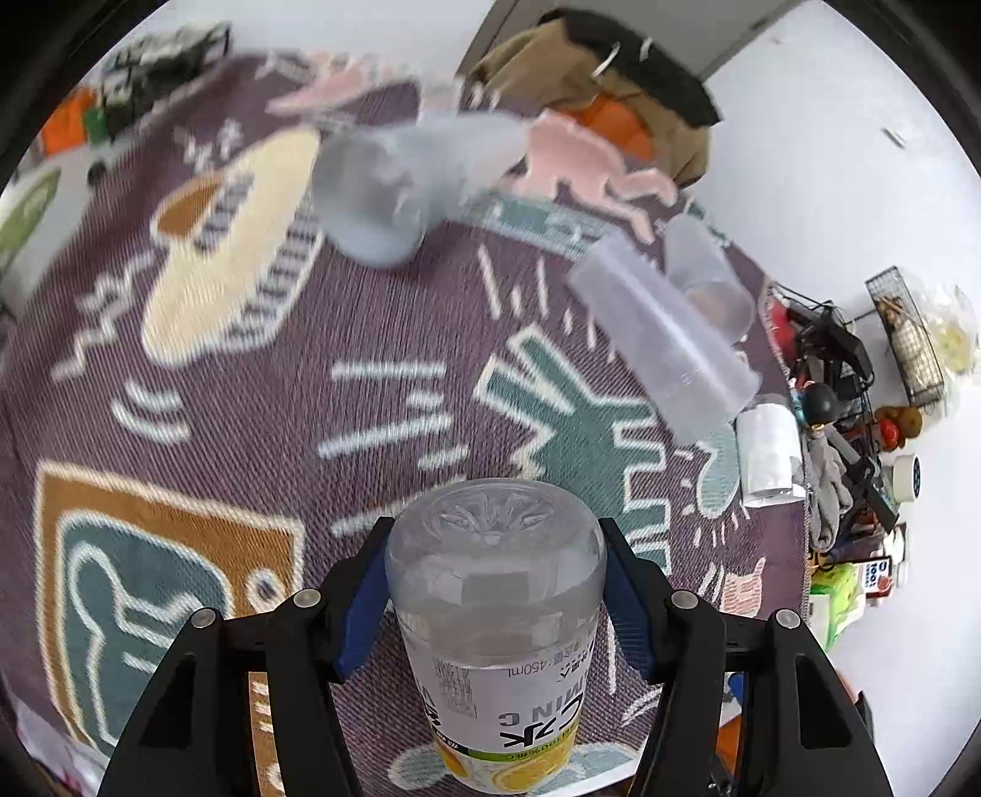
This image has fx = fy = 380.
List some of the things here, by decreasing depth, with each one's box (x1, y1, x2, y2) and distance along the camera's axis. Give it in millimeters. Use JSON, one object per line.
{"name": "translucent plastic cup", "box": [664, 215, 756, 343], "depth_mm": 286}
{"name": "white cylindrical container", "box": [736, 394, 806, 508], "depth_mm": 285}
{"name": "translucent plastic cup", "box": [568, 231, 761, 444], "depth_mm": 227}
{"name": "translucent plastic cup", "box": [311, 112, 529, 268], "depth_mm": 168}

